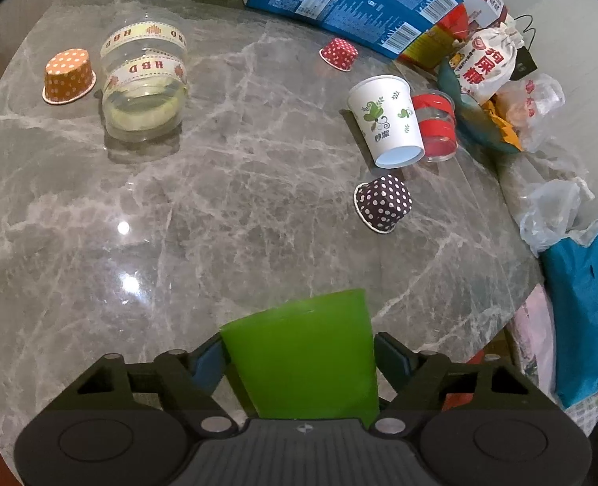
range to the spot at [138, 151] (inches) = 7
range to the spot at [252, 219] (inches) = 8
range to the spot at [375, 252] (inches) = 9
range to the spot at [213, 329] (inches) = 6
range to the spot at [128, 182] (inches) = 6
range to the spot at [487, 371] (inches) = 3
